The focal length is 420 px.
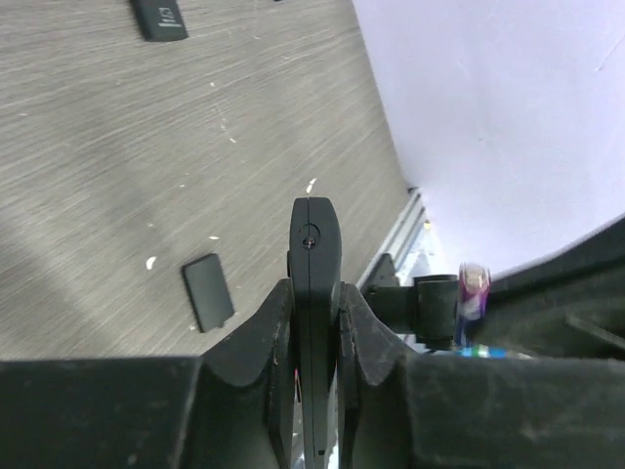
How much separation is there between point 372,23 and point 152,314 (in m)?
0.568

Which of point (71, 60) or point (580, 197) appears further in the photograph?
point (580, 197)

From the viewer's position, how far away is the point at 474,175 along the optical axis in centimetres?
72.7

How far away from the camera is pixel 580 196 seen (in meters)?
0.671

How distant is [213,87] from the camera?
14.94 inches

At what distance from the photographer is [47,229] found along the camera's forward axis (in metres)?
0.253

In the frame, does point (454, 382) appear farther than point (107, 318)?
No

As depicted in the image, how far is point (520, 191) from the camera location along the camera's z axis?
0.708 m

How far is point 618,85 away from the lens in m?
0.578

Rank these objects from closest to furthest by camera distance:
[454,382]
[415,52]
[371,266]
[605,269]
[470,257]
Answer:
[454,382], [605,269], [371,266], [415,52], [470,257]

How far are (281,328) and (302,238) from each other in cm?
2.6

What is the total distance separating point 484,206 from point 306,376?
0.709 metres

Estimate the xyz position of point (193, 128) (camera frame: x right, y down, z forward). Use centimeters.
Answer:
(-9.9, -8.9, 35.6)

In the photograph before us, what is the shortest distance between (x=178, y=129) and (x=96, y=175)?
0.083 metres

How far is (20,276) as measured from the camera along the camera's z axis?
23.9 cm

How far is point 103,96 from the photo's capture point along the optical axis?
0.291 meters

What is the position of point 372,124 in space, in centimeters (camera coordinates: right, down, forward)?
(9.5, -17.3, 66.1)
